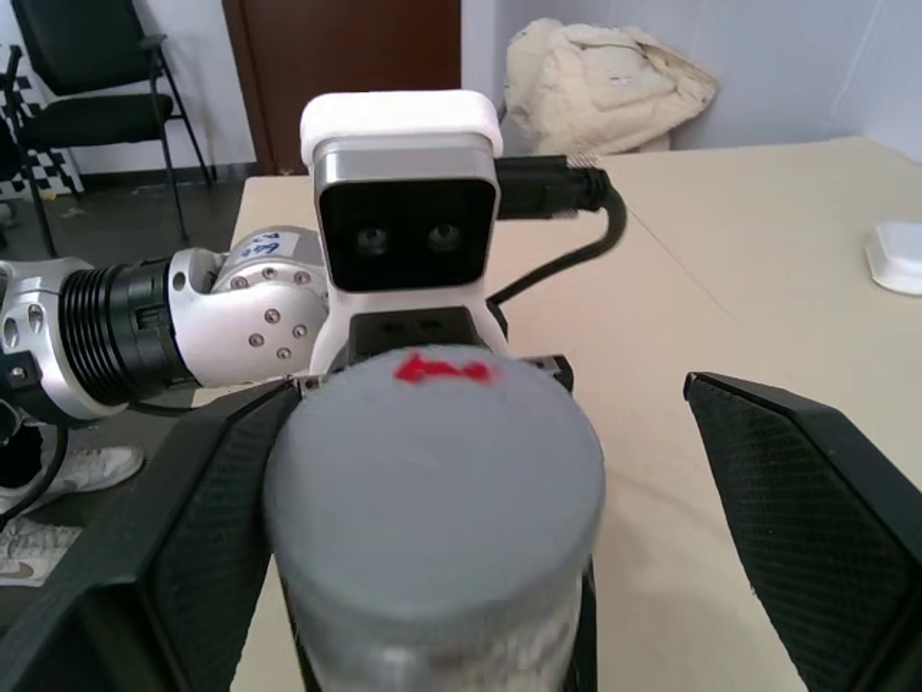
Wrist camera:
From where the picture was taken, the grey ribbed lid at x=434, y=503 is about 71 mm away.
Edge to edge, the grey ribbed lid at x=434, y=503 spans 45 mm.
